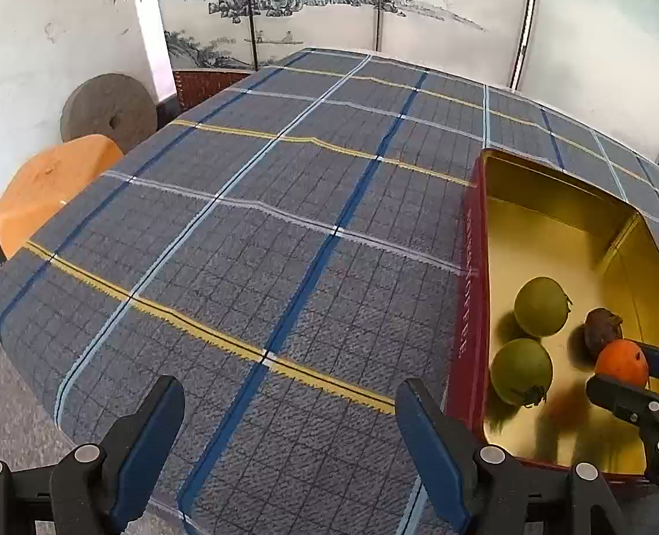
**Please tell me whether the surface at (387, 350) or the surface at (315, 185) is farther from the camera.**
surface at (315, 185)

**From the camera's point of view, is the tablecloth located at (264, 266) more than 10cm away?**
Yes

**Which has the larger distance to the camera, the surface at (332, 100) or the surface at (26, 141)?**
surface at (26, 141)

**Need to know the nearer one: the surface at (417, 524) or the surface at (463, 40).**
surface at (417, 524)

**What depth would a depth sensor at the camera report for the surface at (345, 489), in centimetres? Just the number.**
14.6

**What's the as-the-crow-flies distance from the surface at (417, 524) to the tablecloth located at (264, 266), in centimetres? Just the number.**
18.0

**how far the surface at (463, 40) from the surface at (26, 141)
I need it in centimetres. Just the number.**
154.2

